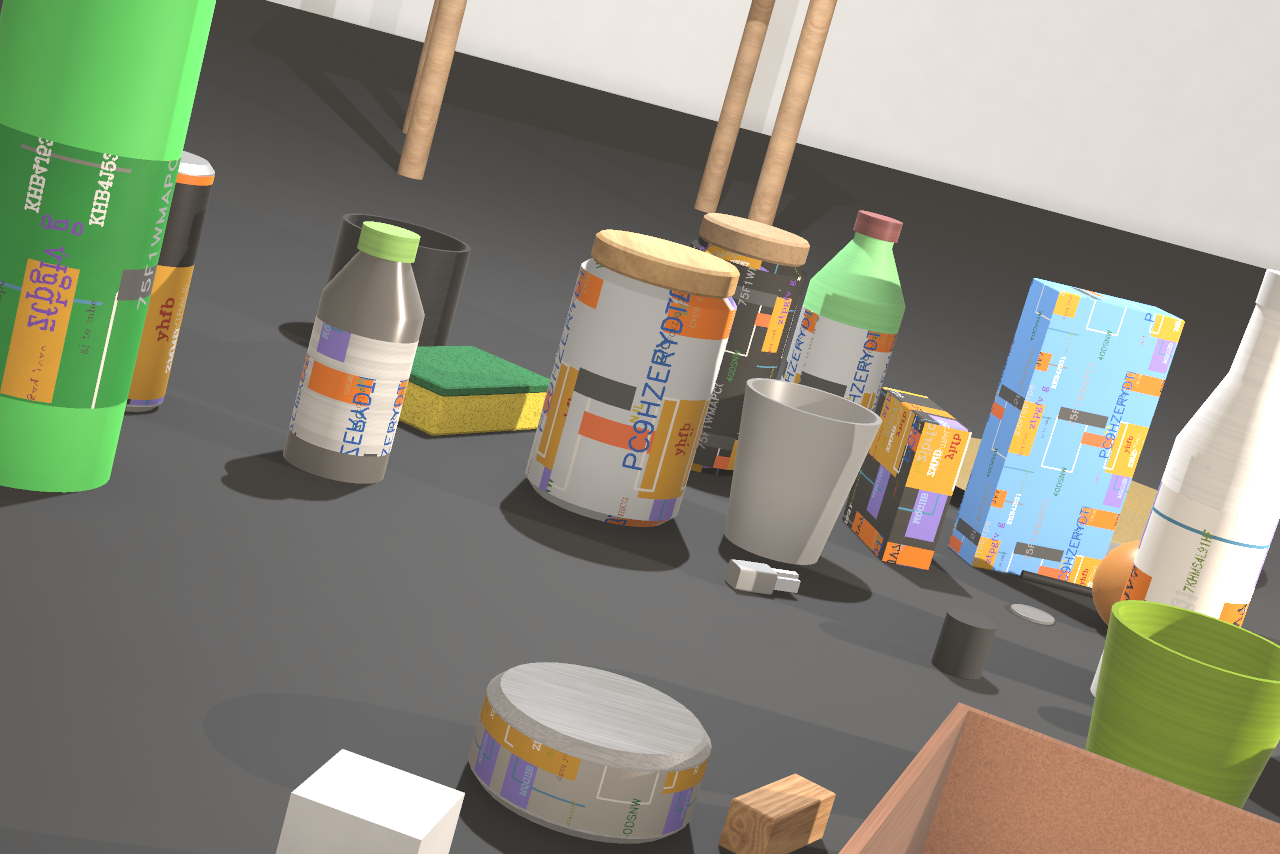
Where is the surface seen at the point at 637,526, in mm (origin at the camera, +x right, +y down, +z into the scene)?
(-1, 54, 1138)

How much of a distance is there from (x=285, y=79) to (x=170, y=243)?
5.886ft

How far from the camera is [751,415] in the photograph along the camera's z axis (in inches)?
44.90

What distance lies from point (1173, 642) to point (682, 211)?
173.0 centimetres

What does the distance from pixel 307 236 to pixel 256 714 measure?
1003 millimetres

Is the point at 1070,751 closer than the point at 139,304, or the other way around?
the point at 1070,751

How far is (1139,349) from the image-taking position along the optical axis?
1.240 meters

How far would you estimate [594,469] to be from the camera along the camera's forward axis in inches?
44.03

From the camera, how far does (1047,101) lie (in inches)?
167.55

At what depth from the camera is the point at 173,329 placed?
3.565 ft

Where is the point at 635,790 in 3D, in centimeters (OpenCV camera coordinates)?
(-0.2, 12.7, 72.6)

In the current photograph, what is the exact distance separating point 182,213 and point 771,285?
37.5 cm

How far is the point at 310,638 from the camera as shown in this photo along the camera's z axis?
0.845m

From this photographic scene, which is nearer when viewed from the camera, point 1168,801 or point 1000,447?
point 1168,801

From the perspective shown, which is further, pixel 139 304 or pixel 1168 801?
pixel 139 304

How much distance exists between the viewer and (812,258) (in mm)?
2481

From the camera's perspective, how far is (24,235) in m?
0.896
